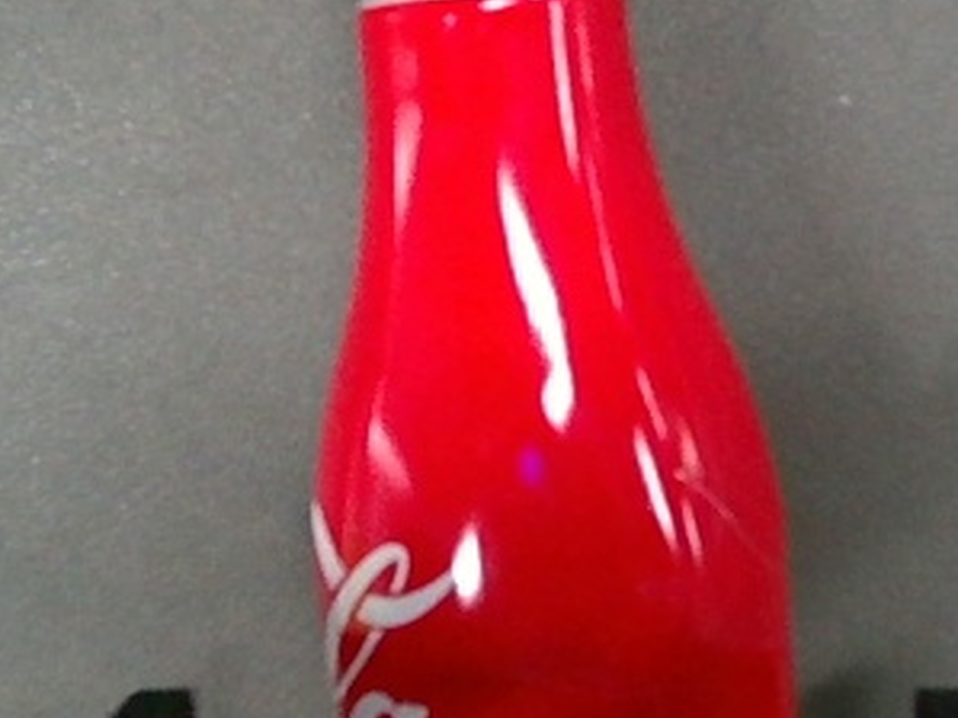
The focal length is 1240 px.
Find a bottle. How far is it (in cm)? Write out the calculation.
Pixel: (546, 488)
Edges: (325, 433), (750, 403)
Apparent size = sqrt((750 - 325)**2 + (433 - 403)**2) = 426 px
Actual size ~ 4.3 cm
Distance = focal length * actual size / apparent size = 1240 * 4.3 / 426 = 12.5 cm
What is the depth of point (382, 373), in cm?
11.9
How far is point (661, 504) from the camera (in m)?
0.116
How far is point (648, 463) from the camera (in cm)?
11.6
